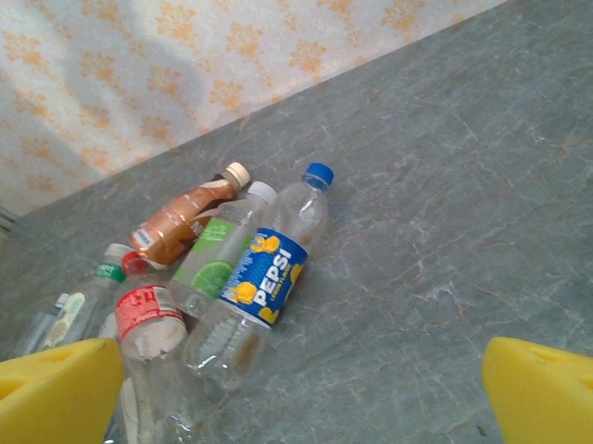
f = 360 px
Turn the picture a quarter turn counterclockwise: would the Pepsi bottle at (264, 278) be below or above the red-label bottle at (149, 315)?
above
Tapping the red-label bottle at (149, 315) on its left edge sends it which way, toward the centre or away from the centre of the image?
toward the centre
What sign is the brown bottle at (181, 217)'s horizontal offset from centre if leftward counts as positive, negative or positive?
positive
